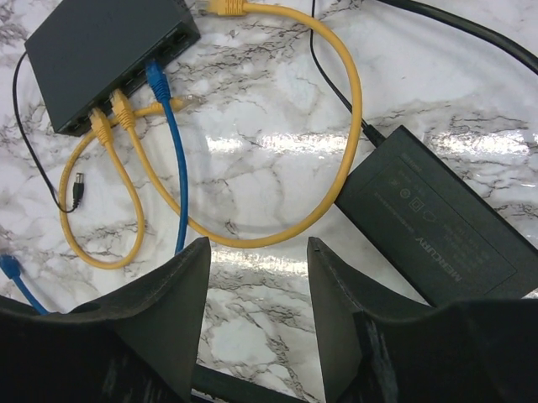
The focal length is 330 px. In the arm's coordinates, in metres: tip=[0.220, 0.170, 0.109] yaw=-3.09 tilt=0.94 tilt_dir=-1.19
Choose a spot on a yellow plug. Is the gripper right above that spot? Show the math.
Yellow plug: pixel (102, 128)
Going straight down, the gripper lands at: (304, 233)
Gap right in the picture ≈ -0.181 m
Gap up in the picture ≈ 0.085 m
Picture right, in the arm's axes = (cos(yaw), sin(yaw)) = (cos(-3.09), sin(-3.09)) = (-0.999, -0.052)
Picture up, in the arm's axes = (-sin(yaw), cos(yaw)) = (0.052, -0.999)
Move = gap right * picture right + gap up * picture up = -0.181 * (-0.999, -0.052) + 0.085 * (0.052, -0.999) = (0.185, -0.076) m
Target = tip + move = (0.220, 0.170) + (0.185, -0.076) = (0.405, 0.094) m
Length of the move = sqrt(0.185^2 + (-0.076)^2) = 0.200 m
Lined up (within 0.02 m)? 0.200 >= 0.02, so no
